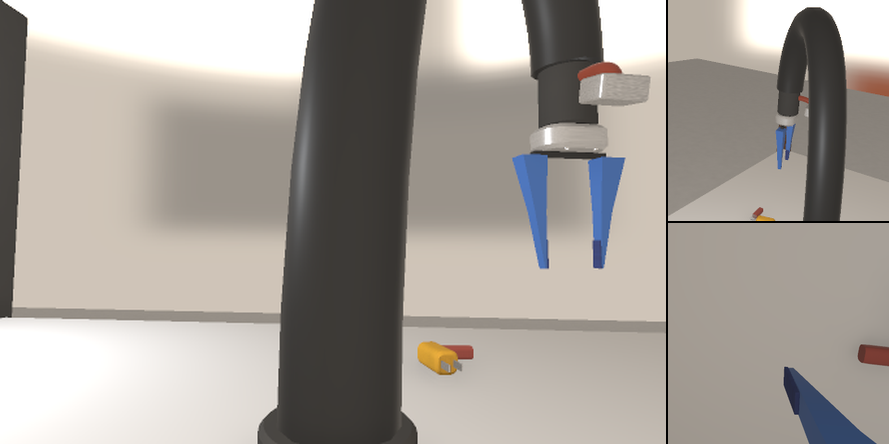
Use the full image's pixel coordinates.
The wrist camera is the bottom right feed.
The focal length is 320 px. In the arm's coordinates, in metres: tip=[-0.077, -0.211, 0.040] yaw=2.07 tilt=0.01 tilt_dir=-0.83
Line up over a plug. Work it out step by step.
Plug: pixel (888, 356)
Going straight down, the gripper lands at: (729, 328)
Gap right in the picture: about 0.126 m
Gap up in the picture: about -0.019 m
Picture right, in the arm's axes = (cos(yaw), sin(yaw)) = (cos(2.07), sin(2.07)) = (-0.479, 0.878)
Picture up, in the arm's axes = (-sin(yaw), cos(yaw)) = (-0.878, -0.479)
Move = gap right * picture right + gap up * picture up = 0.126 * (-0.479, 0.878) + (-0.019) * (-0.878, -0.479) = (-0.044, 0.120) m
Goal = tip + move = (-0.077, -0.211) + (-0.044, 0.120) = (-0.121, -0.091) m
Length of the move = sqrt((-0.044)^2 + 0.120^2) = 0.128 m
Lined up to begin with (within 0.02 m)? 0.128 >= 0.02, so no
